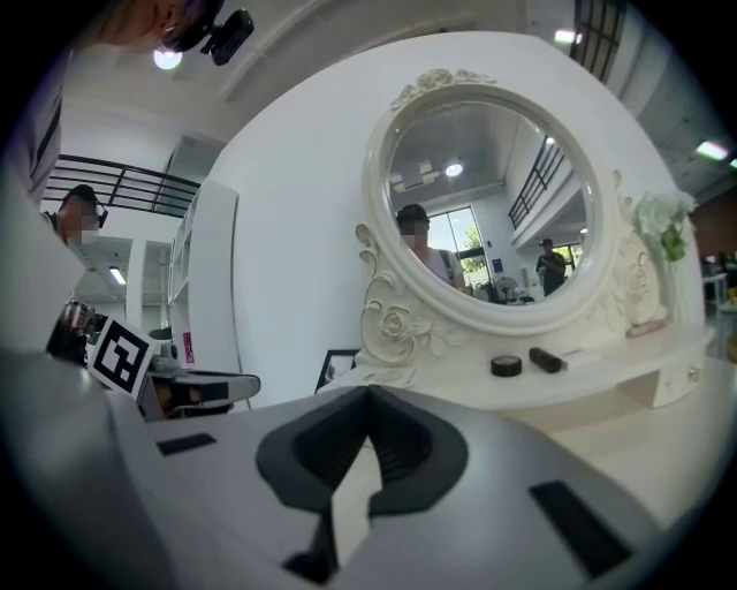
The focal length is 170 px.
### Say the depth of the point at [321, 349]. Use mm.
499

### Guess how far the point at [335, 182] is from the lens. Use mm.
492

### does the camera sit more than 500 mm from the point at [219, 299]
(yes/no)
yes

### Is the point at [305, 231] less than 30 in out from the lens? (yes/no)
yes

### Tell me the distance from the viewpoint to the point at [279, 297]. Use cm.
61.2

